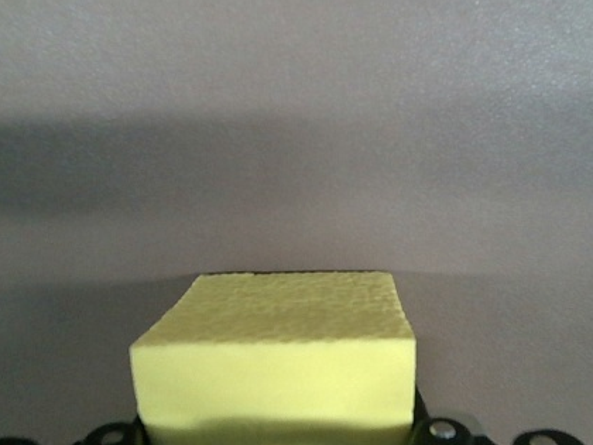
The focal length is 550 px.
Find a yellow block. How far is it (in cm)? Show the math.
Location: (276, 379)
Endpoints: (136, 393), (412, 393)
Size in pixels = 412 - 136 = 276 px
Physical size ~ 5.6 cm
Distance from the camera = focal length * physical size / size in pixels = 550 * 5.6 / 276 = 11.2 cm
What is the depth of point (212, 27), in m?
0.16
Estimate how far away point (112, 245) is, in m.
0.17
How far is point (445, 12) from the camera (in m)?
0.16
